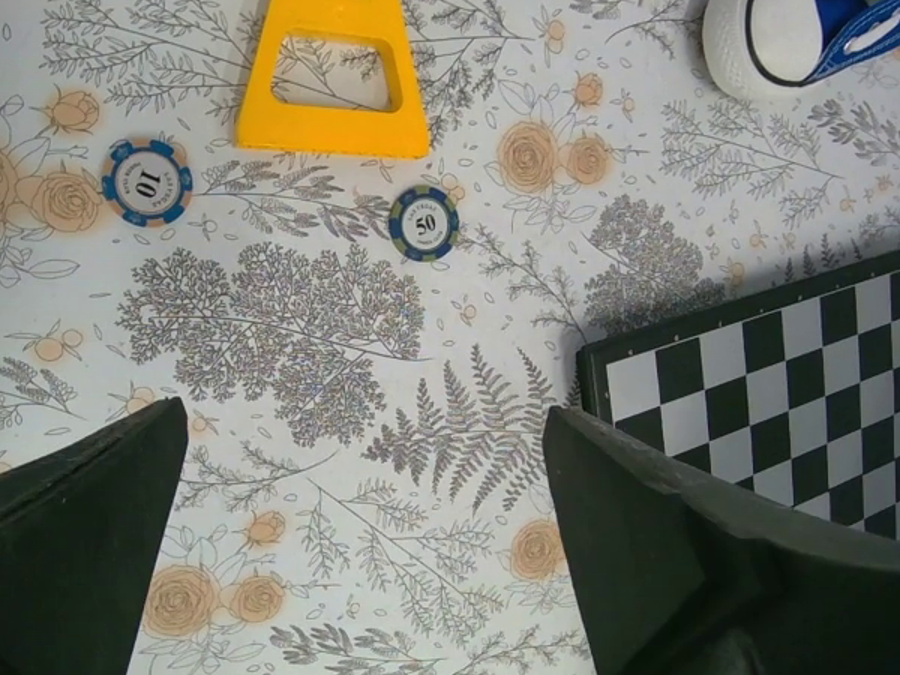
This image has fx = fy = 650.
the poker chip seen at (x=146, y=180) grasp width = 4.0 centimeters
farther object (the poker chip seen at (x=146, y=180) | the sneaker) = the sneaker
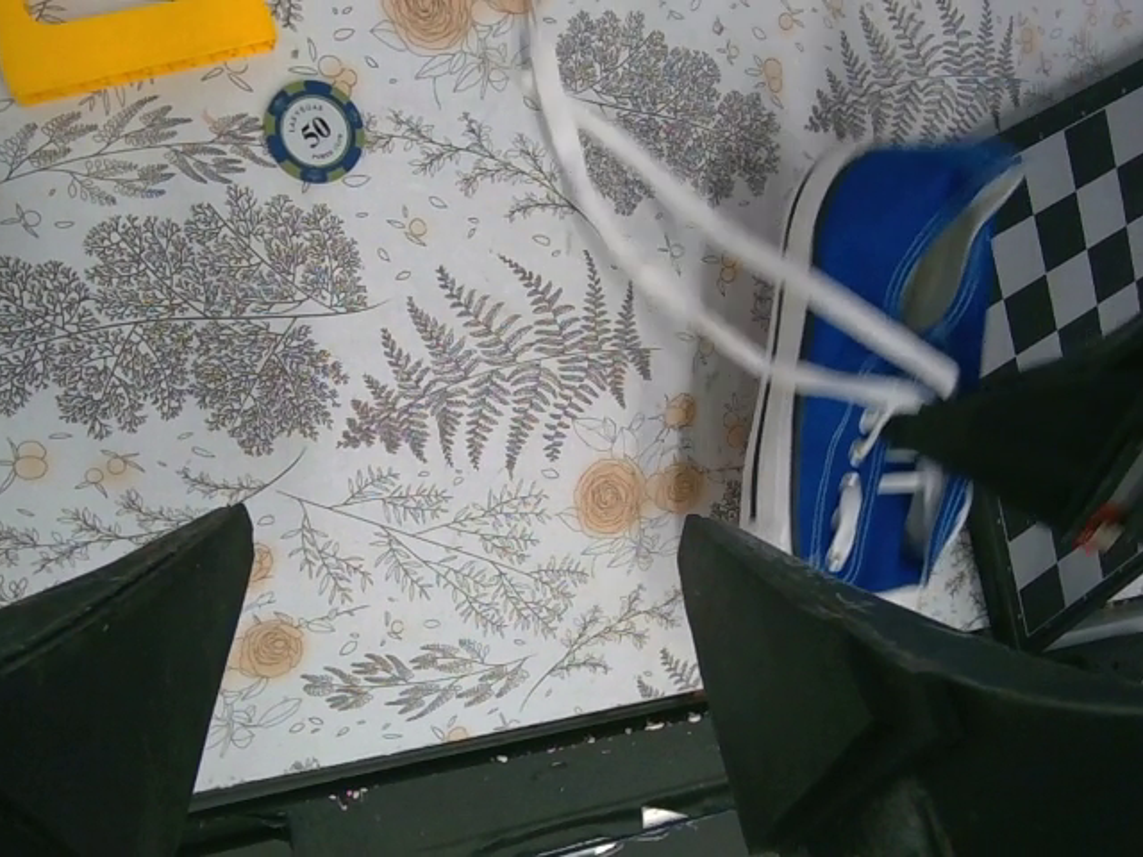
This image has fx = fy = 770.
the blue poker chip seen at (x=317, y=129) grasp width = 4.0 centimeters
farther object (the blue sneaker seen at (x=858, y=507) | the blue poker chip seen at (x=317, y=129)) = the blue sneaker
